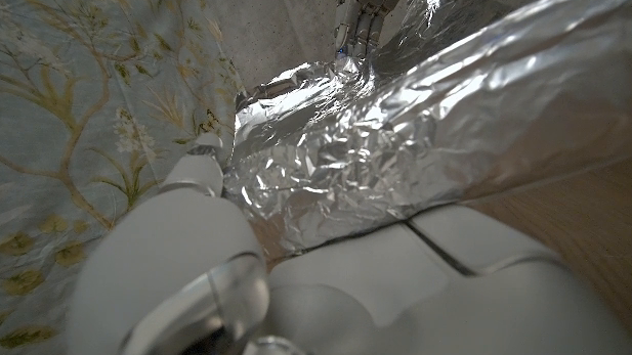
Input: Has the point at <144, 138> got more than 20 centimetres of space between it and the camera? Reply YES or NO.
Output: YES
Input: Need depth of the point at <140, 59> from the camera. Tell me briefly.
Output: Around 49.6 centimetres.
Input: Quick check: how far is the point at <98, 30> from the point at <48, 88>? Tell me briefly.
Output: Somewhere around 16.8 centimetres.
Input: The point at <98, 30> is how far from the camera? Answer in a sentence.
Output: Its depth is about 42.9 centimetres.
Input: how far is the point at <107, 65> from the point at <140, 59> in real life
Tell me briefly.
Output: 8.7 centimetres
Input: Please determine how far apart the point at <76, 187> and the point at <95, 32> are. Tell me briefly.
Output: Around 28.7 centimetres.
